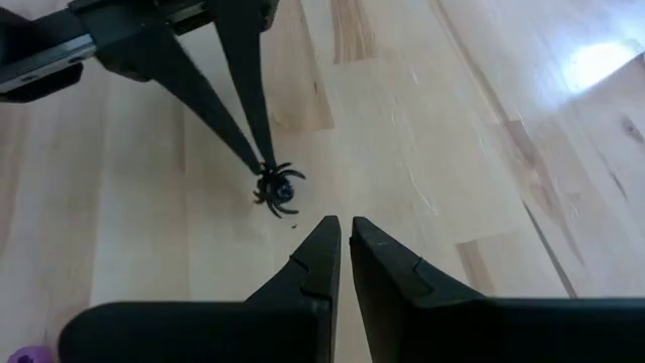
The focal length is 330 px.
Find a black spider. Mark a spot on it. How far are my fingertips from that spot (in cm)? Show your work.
Where the fingertips would meet: pixel (351, 237), depth ≈ 10.9 cm
Black spider: pixel (274, 192), depth ≈ 16.7 cm
Forward = object depth − fingertip depth = 16.7 − 10.9 = 5.8 cm
Right of the fingertips ≈ -3.3 cm
Down from the fingertips ≈ -1.3 cm
Straight-line distance = √(forward² + right² + down²) = √(5.8² + (-3.3)² + (-1.3)²) = 6.8 cm
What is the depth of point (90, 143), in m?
0.19
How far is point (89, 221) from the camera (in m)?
0.17
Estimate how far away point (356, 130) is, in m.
0.19
